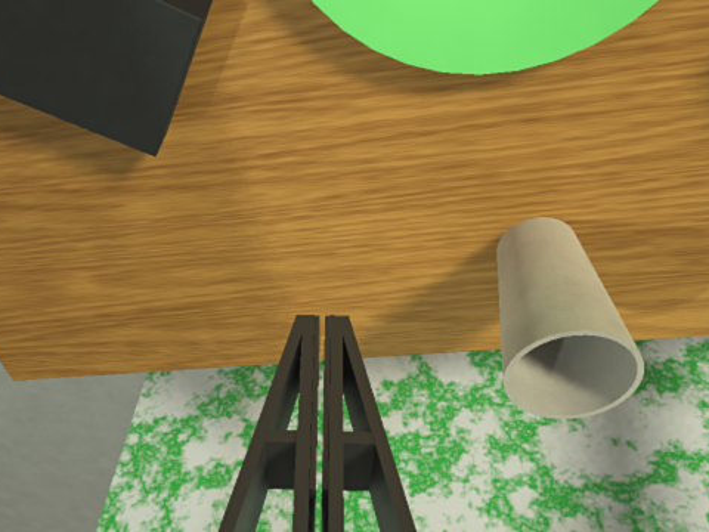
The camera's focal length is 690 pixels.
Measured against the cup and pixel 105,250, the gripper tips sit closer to the cup.
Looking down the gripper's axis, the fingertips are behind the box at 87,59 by 0.221 m.
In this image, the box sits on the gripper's left.
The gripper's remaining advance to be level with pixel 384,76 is 0.241 m.
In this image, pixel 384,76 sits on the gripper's right.
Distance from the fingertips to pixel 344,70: 0.252 m.
